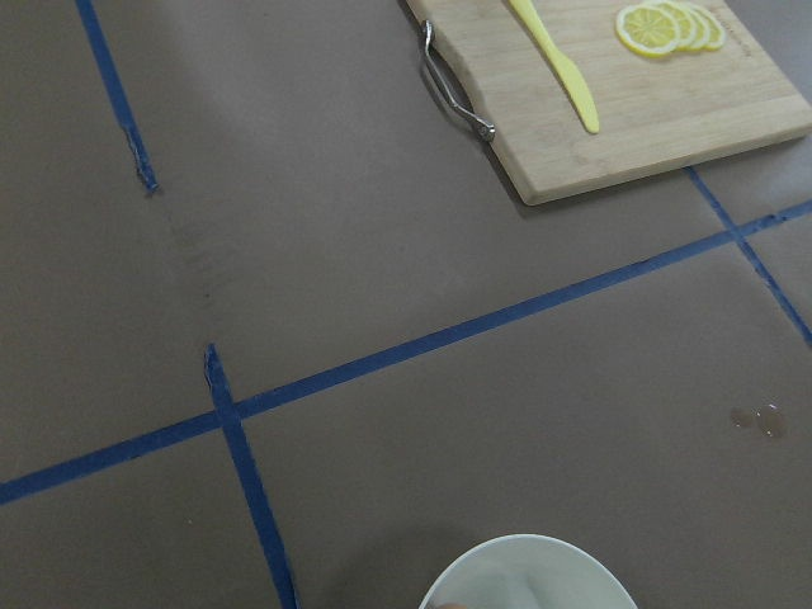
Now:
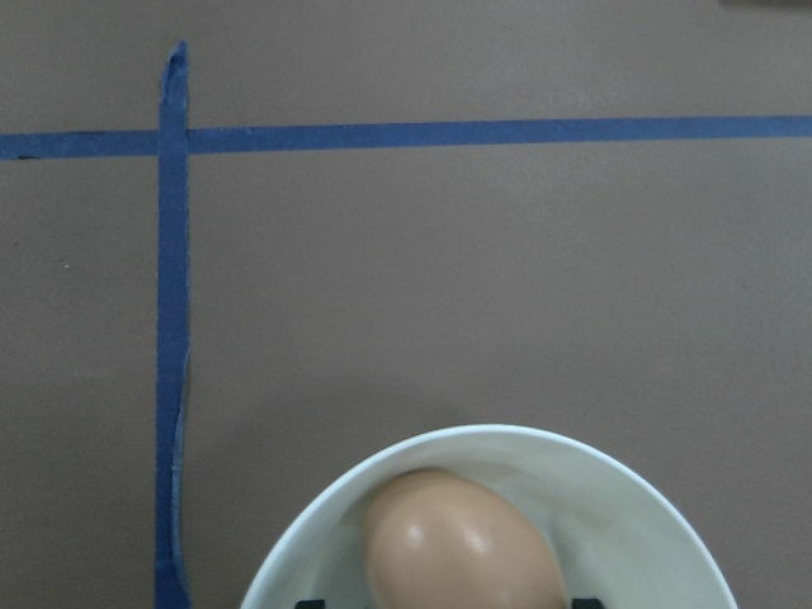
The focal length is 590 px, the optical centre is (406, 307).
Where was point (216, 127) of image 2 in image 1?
[251, 396]
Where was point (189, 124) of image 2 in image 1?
[234, 399]
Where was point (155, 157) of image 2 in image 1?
[220, 429]
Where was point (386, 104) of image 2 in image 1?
[350, 347]
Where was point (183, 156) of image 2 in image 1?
[238, 422]
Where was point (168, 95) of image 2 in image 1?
[213, 383]
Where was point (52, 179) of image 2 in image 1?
[159, 466]
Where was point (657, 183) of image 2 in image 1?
[520, 348]
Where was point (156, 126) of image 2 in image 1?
[213, 407]
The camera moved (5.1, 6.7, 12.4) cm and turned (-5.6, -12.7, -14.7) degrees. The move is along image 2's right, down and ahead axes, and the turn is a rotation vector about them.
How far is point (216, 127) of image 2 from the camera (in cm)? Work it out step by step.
In image 1: (251, 396)
Lens distortion: small
Without the rotation = (251, 396) rotated by (5.6, 12.7, 14.7) degrees = (375, 312)
Parallax in y = 312 - 127 = 185 px
Pixels from centre = 312 - 307 = 5 px
Depth = (focal length · move down - pixels from centre · move ahead) / parallax = (590 · 6.7 - 5 · 12.4) / 185 = (3953 - 62) / 185 = 3891 / 185 = 21.0 cm
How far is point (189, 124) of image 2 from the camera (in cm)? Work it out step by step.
In image 1: (234, 399)
Lens distortion: small
Without the rotation = (234, 399) rotated by (5.6, 12.7, 14.7) degrees = (359, 310)
Parallax in y = 310 - 124 = 186 px
Pixels from centre = 310 - 307 = 3 px
Depth = (focal length · move down - pixels from centre · move ahead) / parallax = (590 · 6.7 - 3 · 12.4) / 186 = (3953 - 37.2) / 186 = 3915.8 / 186 = 21.1 cm
